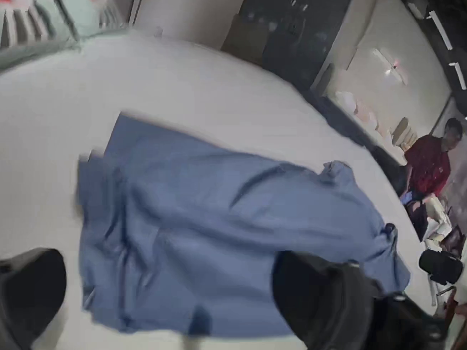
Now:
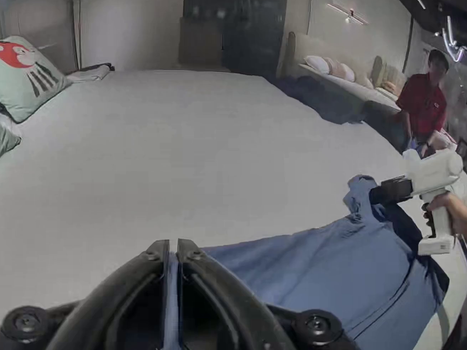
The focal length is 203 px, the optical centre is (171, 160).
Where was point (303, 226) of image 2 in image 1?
[289, 157]
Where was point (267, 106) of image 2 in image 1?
[285, 98]
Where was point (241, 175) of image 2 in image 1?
[249, 115]
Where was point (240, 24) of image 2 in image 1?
[287, 40]
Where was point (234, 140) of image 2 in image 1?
[250, 100]
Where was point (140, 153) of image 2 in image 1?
[178, 79]
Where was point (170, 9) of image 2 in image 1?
[228, 4]
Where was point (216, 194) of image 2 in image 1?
[228, 115]
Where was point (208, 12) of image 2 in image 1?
[262, 19]
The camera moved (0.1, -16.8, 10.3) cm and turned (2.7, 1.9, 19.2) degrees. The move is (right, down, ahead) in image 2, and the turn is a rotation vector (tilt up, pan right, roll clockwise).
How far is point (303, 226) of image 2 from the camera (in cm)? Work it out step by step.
Match in image 1: (289, 157)
Lens distortion: too large to triangulate
Depth by eye: about 26.9 cm
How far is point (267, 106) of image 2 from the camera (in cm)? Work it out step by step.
Match in image 1: (285, 98)
Lens distortion: too large to triangulate
Depth by eye: about 66.4 cm
